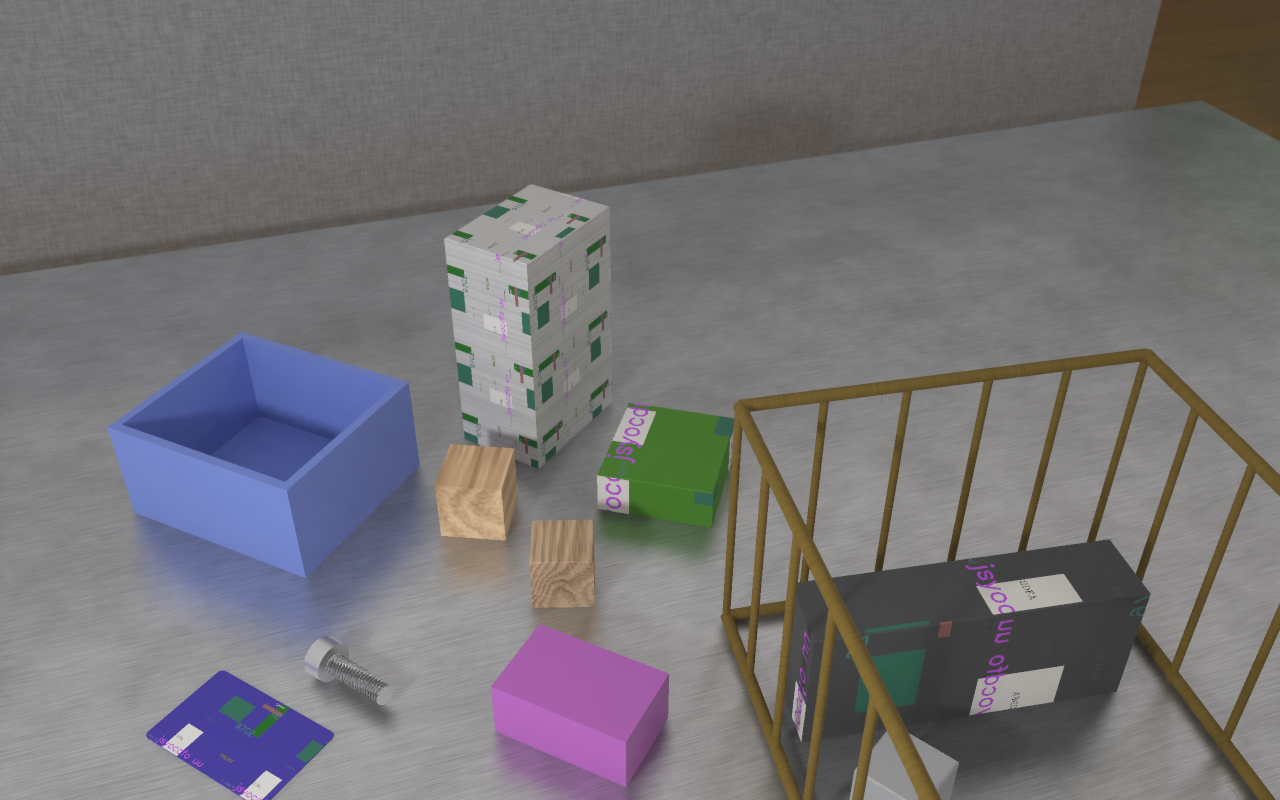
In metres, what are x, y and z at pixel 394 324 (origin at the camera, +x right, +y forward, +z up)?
(-0.198, 0.967, 0.061)

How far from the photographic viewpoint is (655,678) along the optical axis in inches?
24.47

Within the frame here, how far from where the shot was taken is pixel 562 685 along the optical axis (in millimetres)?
618

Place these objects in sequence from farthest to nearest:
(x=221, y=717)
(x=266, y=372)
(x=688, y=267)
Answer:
(x=688, y=267), (x=266, y=372), (x=221, y=717)

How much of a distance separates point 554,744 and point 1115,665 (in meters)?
0.30

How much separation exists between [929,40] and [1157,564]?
0.77 meters

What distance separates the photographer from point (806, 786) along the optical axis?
56.8cm

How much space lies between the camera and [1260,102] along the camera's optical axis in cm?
296.8

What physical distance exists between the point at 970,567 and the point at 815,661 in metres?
0.10

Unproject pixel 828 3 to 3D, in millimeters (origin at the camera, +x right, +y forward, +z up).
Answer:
(199, 1267, 419)

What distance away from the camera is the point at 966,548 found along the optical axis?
75.4cm

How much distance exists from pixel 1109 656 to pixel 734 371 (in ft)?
1.19

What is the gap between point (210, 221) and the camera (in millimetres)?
1180

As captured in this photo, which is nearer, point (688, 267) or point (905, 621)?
point (905, 621)

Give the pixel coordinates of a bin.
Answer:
(274, 436)

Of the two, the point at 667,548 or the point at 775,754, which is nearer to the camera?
the point at 775,754

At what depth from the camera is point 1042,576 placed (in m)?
0.62

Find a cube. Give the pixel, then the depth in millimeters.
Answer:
(477, 492), 738 millimeters

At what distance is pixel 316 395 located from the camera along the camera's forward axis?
819 mm
